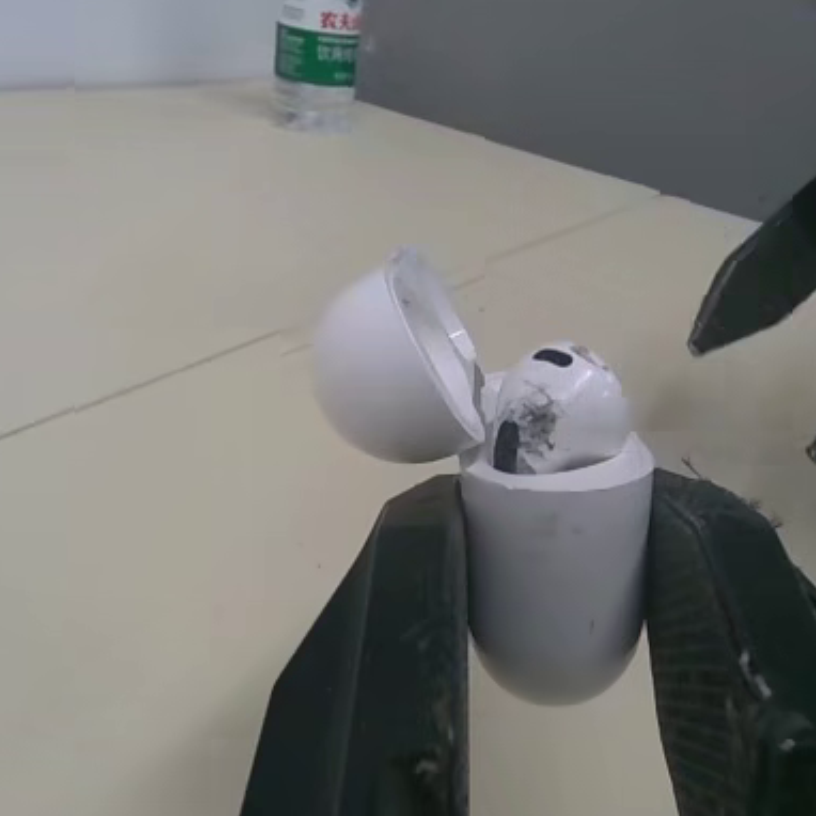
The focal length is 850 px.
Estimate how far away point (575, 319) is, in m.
0.407
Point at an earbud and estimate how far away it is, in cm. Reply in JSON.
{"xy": [562, 419], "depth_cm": 8.1}
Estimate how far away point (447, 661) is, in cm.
6.5
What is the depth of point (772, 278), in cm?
24.6
